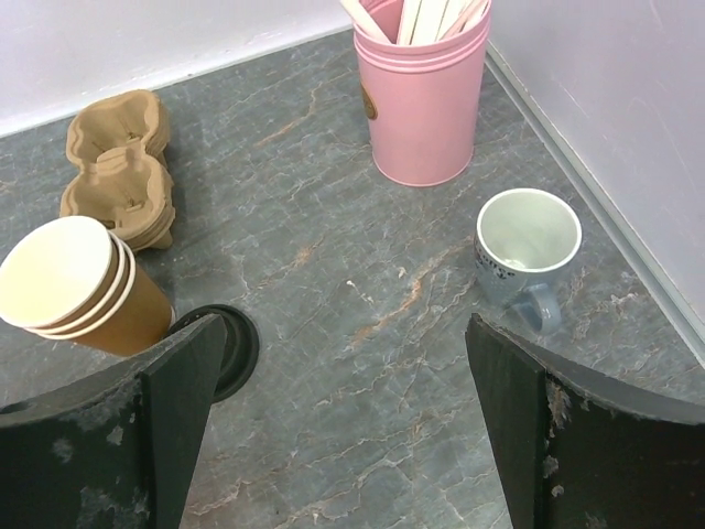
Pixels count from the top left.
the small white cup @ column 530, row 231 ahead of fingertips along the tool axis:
15.3 cm
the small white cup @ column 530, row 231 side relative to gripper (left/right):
right
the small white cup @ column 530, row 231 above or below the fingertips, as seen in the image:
above
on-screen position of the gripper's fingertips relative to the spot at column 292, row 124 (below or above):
below
